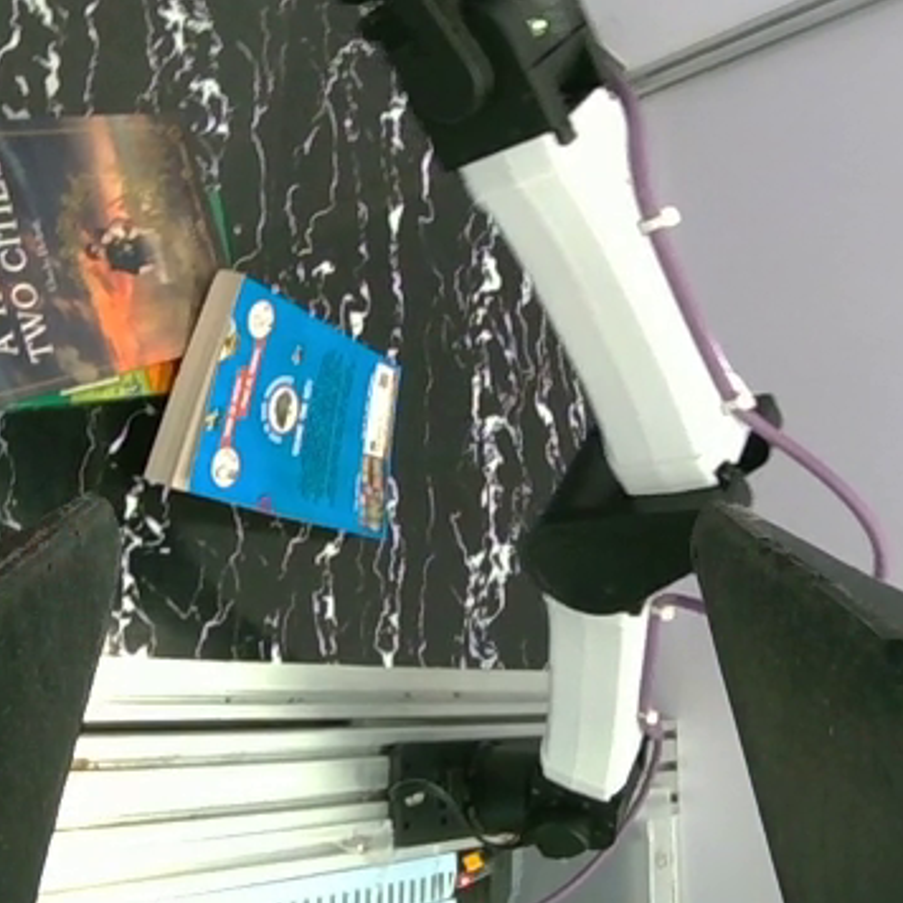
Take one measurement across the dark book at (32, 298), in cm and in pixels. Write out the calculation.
True size ≈ 15.0 cm
Edge pixels: (5, 123), (49, 401)
Size in the image = √((49 − 5)² + (401 − 123)²) = 281 px
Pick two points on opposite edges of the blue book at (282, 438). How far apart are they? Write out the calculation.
True size ≈ 13.0 cm
Edge pixels: (263, 510), (315, 317)
Size in the image = √((315 − 263)² + (510 − 317)²) = 200 px
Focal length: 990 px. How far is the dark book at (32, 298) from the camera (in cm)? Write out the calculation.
Depth = focal length × true size / size in the image = 990 × 15.0 / 281 = 52.8 cm
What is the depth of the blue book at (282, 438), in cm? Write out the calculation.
Depth = focal length × true size / size in the image = 990 × 13.0 / 200 = 64.3 cm
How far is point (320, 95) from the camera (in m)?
0.778
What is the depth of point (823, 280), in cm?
99.9
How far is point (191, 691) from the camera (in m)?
0.600
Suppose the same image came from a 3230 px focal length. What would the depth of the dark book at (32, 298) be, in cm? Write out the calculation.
Depth = focal length × true size / size in the image = 3230 × 15.0 / 281 = 172.4 cm
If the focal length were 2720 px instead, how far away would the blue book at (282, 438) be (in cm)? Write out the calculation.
Depth = focal length × true size / size in the image = 2720 × 13.0 / 200 = 176.8 cm
